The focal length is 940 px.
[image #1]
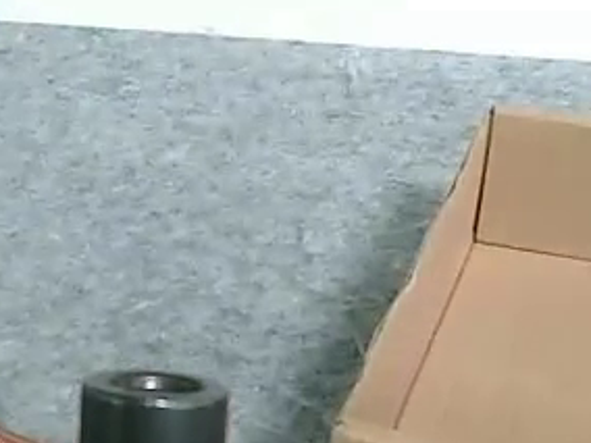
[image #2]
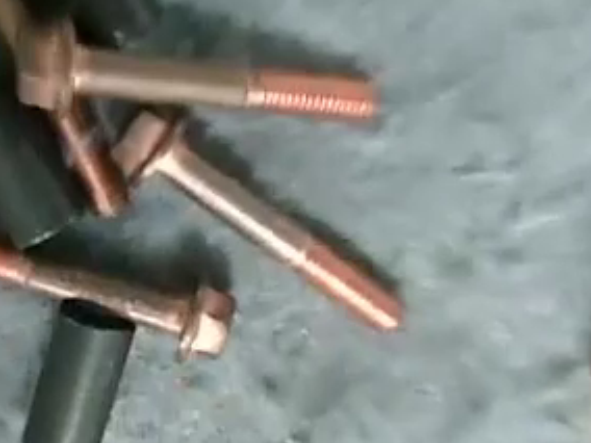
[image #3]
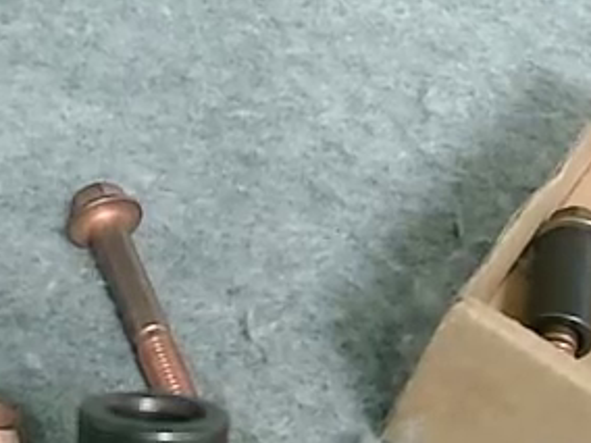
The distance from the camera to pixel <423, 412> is 20.6 centimetres.
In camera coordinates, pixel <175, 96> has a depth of 29.6 centimetres.
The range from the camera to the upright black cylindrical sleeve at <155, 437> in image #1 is 11.4 centimetres.
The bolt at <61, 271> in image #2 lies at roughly 20.0 centimetres from the camera.
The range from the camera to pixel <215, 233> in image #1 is 34.4 centimetres.
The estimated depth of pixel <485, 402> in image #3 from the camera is 19.3 centimetres.
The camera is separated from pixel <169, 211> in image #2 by 20.7 centimetres.
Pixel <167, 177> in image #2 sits 19.7 centimetres from the camera.
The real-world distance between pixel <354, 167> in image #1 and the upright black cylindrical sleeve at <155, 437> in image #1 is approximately 27.2 centimetres.
